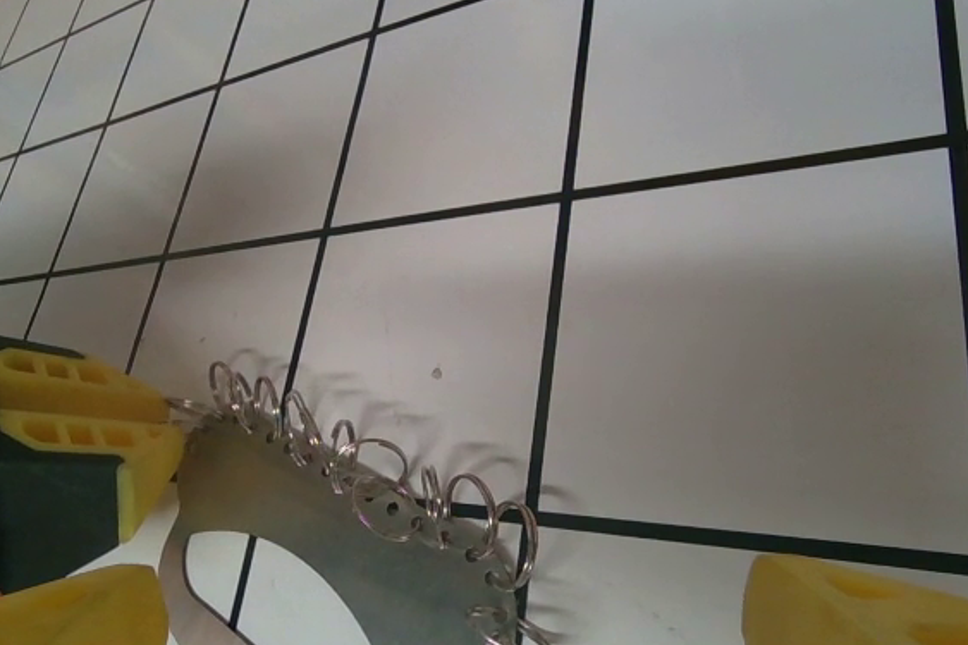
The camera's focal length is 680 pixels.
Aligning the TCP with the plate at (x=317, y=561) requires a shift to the left.
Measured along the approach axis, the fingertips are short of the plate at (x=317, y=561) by 0.092 meters.
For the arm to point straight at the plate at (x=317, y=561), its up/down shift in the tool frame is 0.083 meters down.
